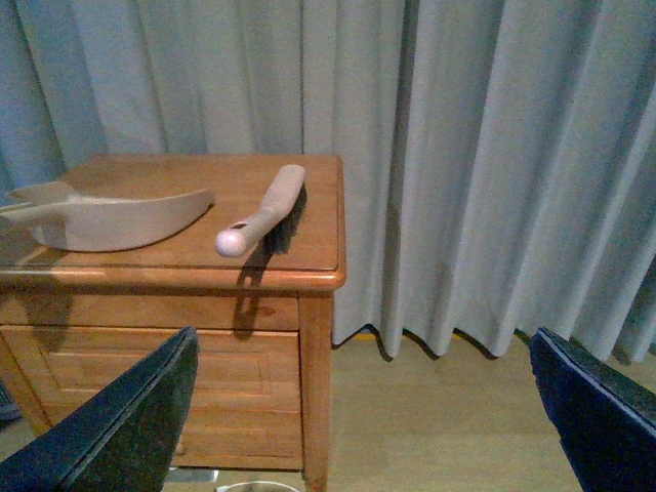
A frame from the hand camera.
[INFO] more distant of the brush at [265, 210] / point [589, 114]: Point [589, 114]
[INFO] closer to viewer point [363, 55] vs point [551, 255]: Point [363, 55]
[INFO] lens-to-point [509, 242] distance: 89.2 cm
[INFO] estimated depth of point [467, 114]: 74.7 cm
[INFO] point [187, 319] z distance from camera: 49.8 cm
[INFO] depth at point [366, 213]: 88.8 cm
